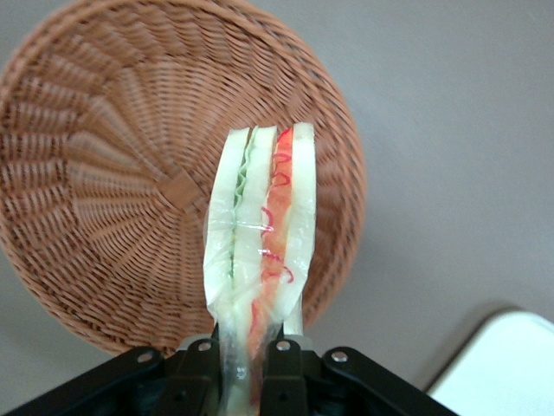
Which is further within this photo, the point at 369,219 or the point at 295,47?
the point at 369,219

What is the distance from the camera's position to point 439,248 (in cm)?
30.3

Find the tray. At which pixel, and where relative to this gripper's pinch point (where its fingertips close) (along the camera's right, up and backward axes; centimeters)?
(505,367), offset (23.0, -9.7, -15.7)

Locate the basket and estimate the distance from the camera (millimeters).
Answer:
(112,173), 294 millimeters

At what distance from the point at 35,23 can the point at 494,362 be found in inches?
20.25

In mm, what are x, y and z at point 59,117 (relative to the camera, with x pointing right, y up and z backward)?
(-181, 78, -274)

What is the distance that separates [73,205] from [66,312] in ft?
0.306

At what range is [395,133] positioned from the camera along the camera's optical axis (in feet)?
0.933

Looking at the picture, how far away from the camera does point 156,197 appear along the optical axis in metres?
0.298

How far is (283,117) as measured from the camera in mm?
271

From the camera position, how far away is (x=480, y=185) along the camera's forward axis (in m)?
0.289

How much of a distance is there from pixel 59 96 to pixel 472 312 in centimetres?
40.4

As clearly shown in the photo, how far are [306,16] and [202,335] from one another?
255 mm

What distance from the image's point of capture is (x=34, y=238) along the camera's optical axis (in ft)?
0.919

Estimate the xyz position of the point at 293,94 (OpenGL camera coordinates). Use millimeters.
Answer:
(11, 87, -248)

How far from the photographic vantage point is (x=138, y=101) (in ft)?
0.918

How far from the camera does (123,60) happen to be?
0.266m

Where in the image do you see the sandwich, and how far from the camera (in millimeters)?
(260, 235), 138 millimeters

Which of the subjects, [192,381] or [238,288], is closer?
[192,381]

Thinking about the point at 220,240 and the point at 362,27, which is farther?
the point at 362,27
